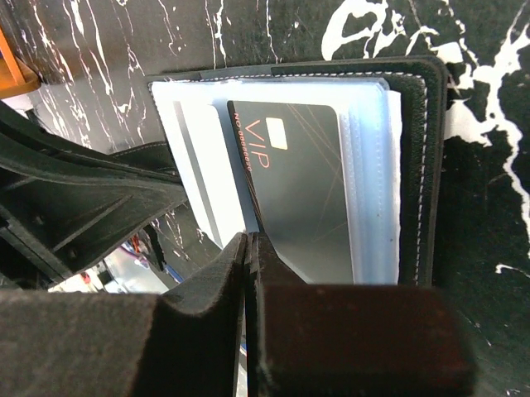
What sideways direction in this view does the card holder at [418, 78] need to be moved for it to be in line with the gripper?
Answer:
Left.
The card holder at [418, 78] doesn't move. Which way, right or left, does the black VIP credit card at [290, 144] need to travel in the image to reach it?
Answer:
Right.
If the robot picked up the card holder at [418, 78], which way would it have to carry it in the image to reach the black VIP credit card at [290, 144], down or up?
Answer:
Down.
